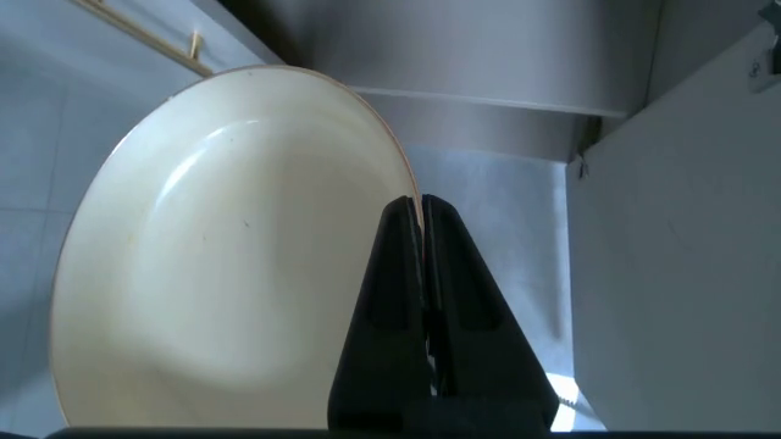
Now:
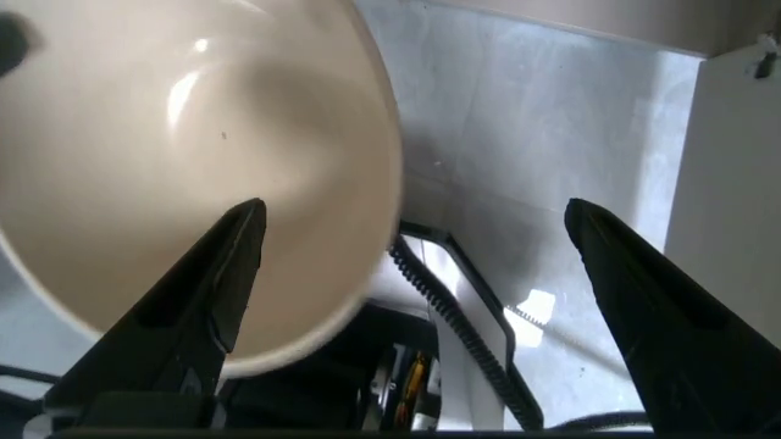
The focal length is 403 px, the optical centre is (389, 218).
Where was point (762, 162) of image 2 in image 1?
[586, 232]
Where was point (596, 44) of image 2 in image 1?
[508, 159]
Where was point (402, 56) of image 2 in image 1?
hidden
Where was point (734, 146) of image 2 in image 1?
[579, 223]
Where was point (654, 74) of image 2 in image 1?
[551, 176]
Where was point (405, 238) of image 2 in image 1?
hidden
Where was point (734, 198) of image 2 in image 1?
[582, 256]
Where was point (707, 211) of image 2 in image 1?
[576, 267]
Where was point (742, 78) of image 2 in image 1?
[575, 181]
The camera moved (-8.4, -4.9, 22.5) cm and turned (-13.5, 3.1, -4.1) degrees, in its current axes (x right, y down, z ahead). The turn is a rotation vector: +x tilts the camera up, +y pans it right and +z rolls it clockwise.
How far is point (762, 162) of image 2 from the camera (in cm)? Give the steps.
In image 1: (586, 232)
Lens distortion: small
Corrected for the turn = (586, 232) rotated by (13.5, -3.1, 4.1) degrees = (564, 150)
Parallax in x = 564 - 762 = -198 px
Pixels from centre = 564 - 389 = 175 px
Depth = (focal length * move right - pixels from centre * move ahead) / parallax = (403 * (-8.4) - 175 * 22.5) / (-198) = (-3385.2 - 3937.5) / (-198) = -7322.7 / (-198) = 37.0 cm
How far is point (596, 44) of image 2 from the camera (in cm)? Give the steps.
In image 1: (508, 159)
Lens distortion: small
Corrected for the turn = (508, 159) rotated by (13.5, -3.1, 4.1) degrees = (499, 67)
Parallax in x = 499 - 596 = -97 px
Pixels from centre = 499 - 389 = 110 px
Depth = (focal length * move right - pixels from centre * move ahead) / parallax = (403 * (-8.4) - 110 * 22.5) / (-97) = (-3385.2 - 2475) / (-97) = -5860.2 / (-97) = 60.4 cm
